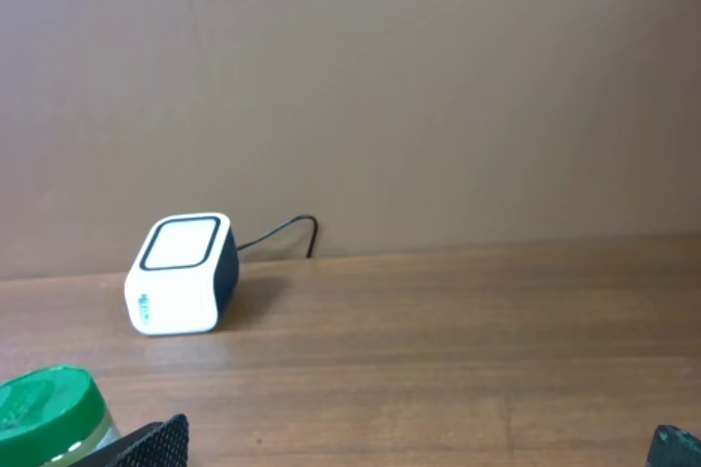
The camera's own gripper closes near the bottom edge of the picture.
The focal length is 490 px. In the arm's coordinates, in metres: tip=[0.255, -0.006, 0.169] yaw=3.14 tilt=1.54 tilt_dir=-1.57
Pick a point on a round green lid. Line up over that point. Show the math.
Round green lid: at (38, 413)
Where the gripper would land: below the picture
Offset right in the picture ≈ -0.213 m
Offset up in the picture ≈ 0.132 m
Picture right, in the arm's axes = (cos(yaw), sin(yaw)) = (cos(3.14), sin(3.14)) = (-1.000, 0.002)
Picture up, in the arm's axes = (-sin(yaw), cos(yaw)) = (-0.002, -1.000)
Move = offset right × picture right + offset up × picture up = -0.213 × (-1.000, 0.002) + 0.132 × (-0.002, -1.000) = (0.213, -0.132) m
Target = tip + move = (0.255, -0.006) + (0.213, -0.132) = (0.468, -0.138) m
Distance to move = √(0.213² + (-0.132)²) = 0.251 m
Lined up before moving (within 0.02 m)? 0.251 ≥ 0.02, so no
